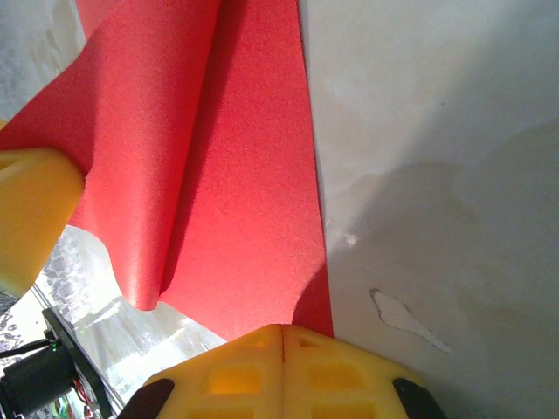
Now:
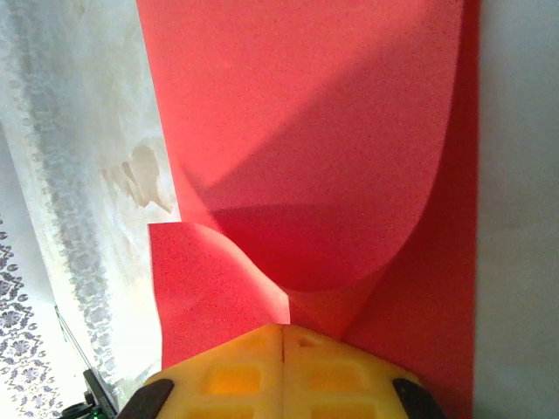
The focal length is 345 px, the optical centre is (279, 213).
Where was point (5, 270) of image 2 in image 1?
out of view
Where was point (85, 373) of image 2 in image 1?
[43, 311]
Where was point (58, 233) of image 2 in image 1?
hidden
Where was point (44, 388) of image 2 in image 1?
[6, 335]
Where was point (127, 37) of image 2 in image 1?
out of view
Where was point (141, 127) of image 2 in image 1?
out of view
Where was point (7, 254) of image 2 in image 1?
out of view
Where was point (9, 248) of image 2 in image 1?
out of view
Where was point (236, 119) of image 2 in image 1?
out of view
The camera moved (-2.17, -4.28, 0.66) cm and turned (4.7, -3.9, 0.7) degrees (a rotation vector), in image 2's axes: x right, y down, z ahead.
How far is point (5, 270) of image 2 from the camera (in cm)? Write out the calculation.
Same point in image 1: out of view, so can't triangulate
Estimated depth ~ 57.9 cm
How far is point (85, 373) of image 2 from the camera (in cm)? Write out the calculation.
Same point in image 1: (43, 311)
Lens distortion: small
With the camera's turn undone = (43, 311) rotated by (-4.7, 3.9, -0.7) degrees = (72, 340)
Parallax in y = 340 - 373 = -33 px
Pixels from centre = 340 - 213 = 127 px
Depth = (focal length * move down - pixels from centre * move ahead) / parallax = (345 * (-4.28) - 127 * 0.66) / (-33) = (-1476.6 - 83.82) / (-33) = -1560.42 / (-33) = 47.3 cm
